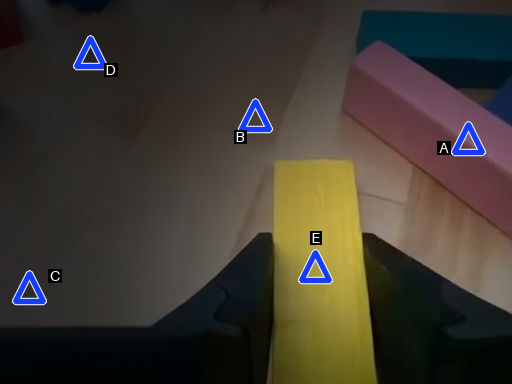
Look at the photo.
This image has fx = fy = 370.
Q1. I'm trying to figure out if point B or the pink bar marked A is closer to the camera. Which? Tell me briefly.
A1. The pink bar marked A is closer to the camera.

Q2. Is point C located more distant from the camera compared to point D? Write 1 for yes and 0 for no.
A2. 0

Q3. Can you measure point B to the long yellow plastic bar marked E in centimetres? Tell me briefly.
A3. Around 6.1 centimetres, point to point.

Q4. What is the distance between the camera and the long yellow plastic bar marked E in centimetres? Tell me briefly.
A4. 9.0 centimetres, roughly.

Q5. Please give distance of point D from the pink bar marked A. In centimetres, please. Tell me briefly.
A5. Estimated: 13.7 centimetres.

